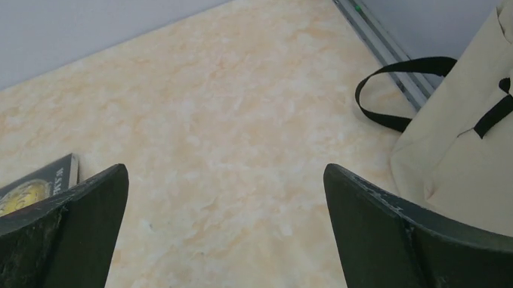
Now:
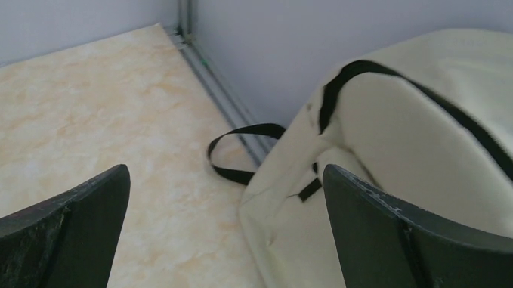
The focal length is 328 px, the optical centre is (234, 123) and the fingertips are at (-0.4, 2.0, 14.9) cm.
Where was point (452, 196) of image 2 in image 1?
out of view
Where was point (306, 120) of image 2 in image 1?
[494, 28]
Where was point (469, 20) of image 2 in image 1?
out of view
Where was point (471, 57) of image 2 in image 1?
out of view
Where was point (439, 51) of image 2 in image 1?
out of view
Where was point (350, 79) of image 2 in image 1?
out of view
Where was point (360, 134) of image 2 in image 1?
out of view
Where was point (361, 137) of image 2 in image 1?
out of view
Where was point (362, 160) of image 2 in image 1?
out of view
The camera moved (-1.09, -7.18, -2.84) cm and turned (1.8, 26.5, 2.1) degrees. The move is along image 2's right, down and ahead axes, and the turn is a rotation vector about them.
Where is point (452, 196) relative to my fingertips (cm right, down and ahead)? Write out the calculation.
Match in image 1: out of view, so can't triangulate
Depth ~ 18.6 cm
Right of the camera ~ 12.5 cm
Down from the camera ~ 4.2 cm
From the fingertips = (right, down, depth) - fingertips = (12.5, 4.2, 18.6) - (-0.4, 2.0, 14.9) = (12.9, 2.2, 3.7) cm
Between the fingers? no
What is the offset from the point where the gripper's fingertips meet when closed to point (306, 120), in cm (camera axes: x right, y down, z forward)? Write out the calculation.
Match in image 1: (494, 28)
Lens distortion: small
Corrected for the turn = (494, 28) rotated by (-1.8, -26.5, -2.1) degrees = (300, 52)
Shift in y = 52 - 120 = -68 px
Pixels from centre = 52 - 123 = -71 px
Depth = (focal length * move down - pixels from centre * move ahead) / shift = (328 * (-7.18) - (-71) * (-2.84)) / (-68) = (-2355.04 - 201.64) / (-68) = -2556.68 / (-68) = 37.6 cm
Right of the camera = (x - centre x) * depth / focal length = (306 - 234) * 37.6 / 328 = 8.3 cm
Down from the camera = (y - centre y) * depth / focal length = (120 - 123) * 37.6 / 328 = -0.3 cm
From the fingertips = (right, down, depth) - fingertips = (8.3, -0.3, 37.6) - (-0.4, 2.0, 14.9) = (8.7, -2.3, 22.7) cm
Between the fingers? no
